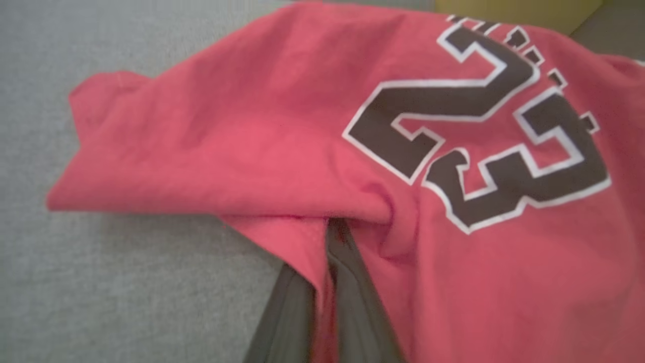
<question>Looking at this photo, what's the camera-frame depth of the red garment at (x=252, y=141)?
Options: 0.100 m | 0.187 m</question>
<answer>0.100 m</answer>
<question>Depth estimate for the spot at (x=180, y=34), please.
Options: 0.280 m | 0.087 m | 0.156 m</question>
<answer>0.156 m</answer>
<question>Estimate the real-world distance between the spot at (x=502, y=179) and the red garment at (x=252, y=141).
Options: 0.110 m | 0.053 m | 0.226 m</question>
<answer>0.110 m</answer>
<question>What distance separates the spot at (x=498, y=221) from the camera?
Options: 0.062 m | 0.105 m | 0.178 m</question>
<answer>0.105 m</answer>
